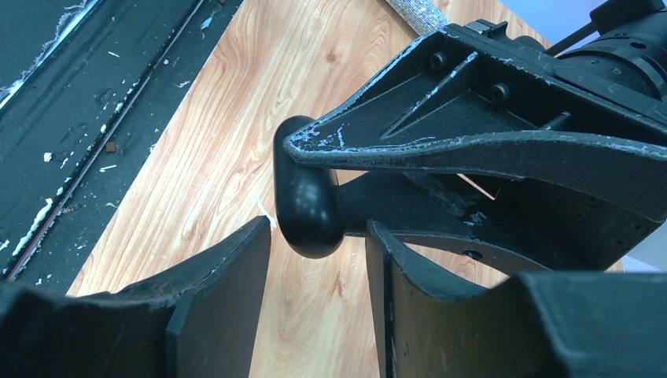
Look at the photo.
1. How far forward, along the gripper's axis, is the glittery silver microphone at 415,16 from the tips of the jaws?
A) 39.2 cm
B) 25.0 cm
A
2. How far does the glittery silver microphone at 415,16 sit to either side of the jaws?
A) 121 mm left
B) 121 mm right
B
